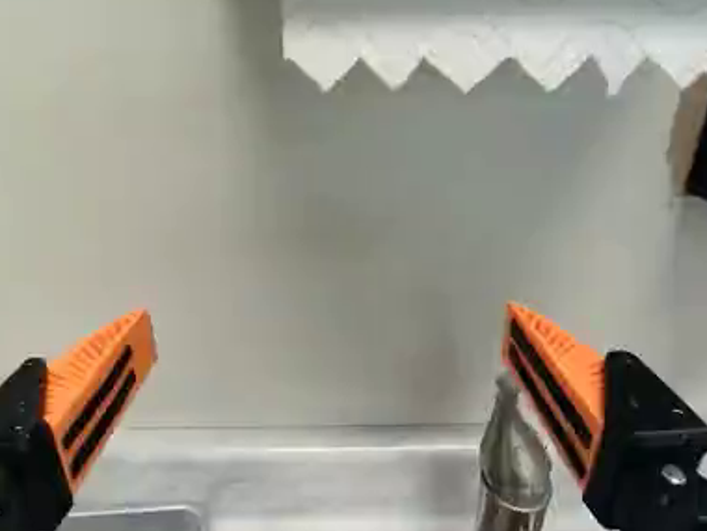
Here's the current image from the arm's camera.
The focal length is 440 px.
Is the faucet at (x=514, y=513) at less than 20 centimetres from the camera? no
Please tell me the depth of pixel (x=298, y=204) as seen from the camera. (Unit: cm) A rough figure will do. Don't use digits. thirty-four centimetres
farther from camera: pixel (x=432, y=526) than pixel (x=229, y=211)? yes
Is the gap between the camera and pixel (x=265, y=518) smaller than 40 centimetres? no
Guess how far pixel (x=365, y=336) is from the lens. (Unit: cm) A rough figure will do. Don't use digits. forty-one centimetres
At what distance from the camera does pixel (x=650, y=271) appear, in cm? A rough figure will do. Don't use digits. thirty-nine centimetres
